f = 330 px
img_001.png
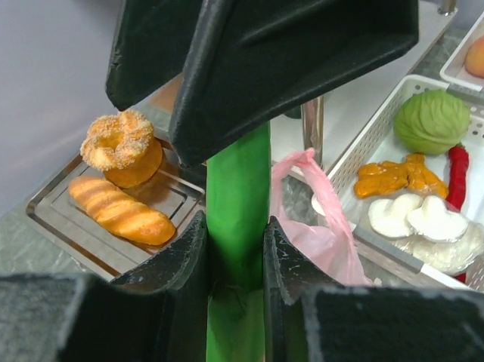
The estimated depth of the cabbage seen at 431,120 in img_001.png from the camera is 17.2 inches.
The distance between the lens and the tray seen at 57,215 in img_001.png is 22.4 inches.
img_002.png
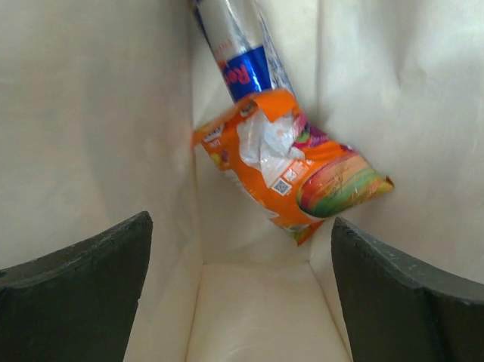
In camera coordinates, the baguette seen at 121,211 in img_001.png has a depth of 19.9 inches.
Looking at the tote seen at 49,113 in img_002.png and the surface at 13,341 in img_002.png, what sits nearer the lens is the surface at 13,341 in img_002.png.
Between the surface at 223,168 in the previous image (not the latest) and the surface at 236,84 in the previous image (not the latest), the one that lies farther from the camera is the surface at 223,168 in the previous image (not the latest).
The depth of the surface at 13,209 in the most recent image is 5.0 inches.
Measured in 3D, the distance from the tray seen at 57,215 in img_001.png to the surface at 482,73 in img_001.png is 31.2 inches.
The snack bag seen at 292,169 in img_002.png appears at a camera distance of 9.5 inches.
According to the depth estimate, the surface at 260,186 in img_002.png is 10.0 inches from the camera.
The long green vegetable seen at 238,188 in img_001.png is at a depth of 4.5 inches.
